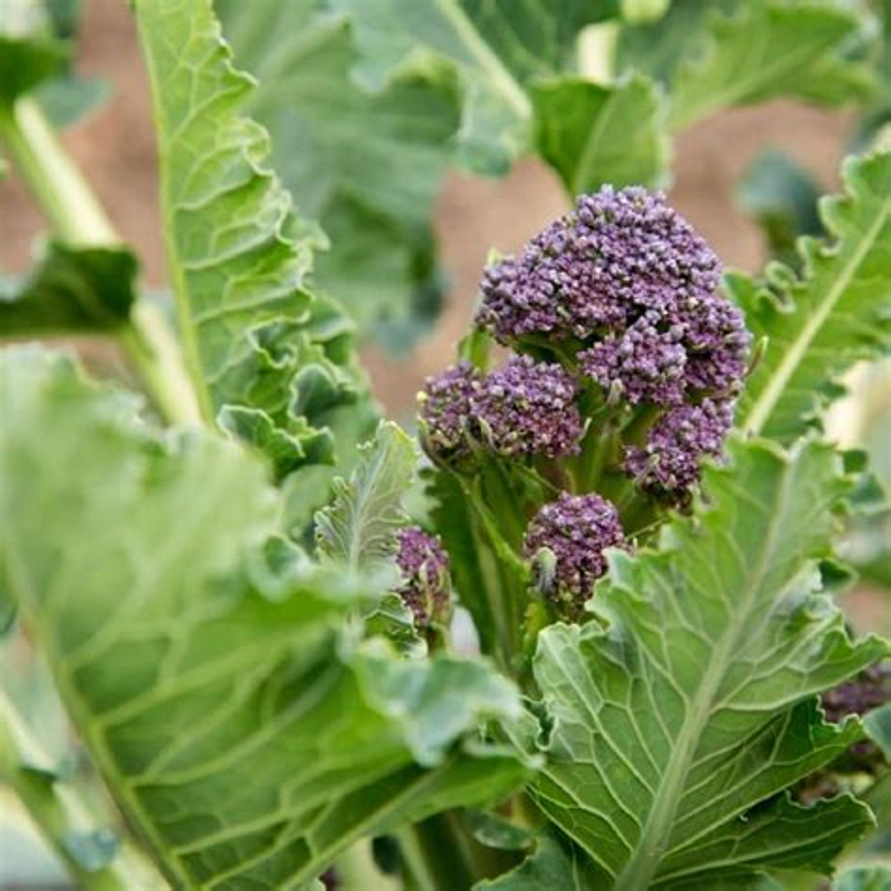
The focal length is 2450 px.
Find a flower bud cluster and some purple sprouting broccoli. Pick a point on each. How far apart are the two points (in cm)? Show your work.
Flower bud cluster: at (600, 363), depth: about 60.5 cm
Purple sprouting broccoli: at (623, 299), depth: about 61.0 cm
Gap in the image plane: about 1.7 cm
Depth gap = 61.0 - 60.5 = 0.5 cm
Distance = sqrt(gap in the image plane^2 + depth gap^2) = sqrt(1.7^2 + 0.5^2) = 1.8 cm
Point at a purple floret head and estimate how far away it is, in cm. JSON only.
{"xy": [572, 547], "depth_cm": 59.5}
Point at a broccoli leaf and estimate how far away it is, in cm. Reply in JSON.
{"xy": [709, 688], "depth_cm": 57.8}
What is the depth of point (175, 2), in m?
0.64
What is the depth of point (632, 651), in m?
0.58
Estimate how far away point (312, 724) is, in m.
0.52
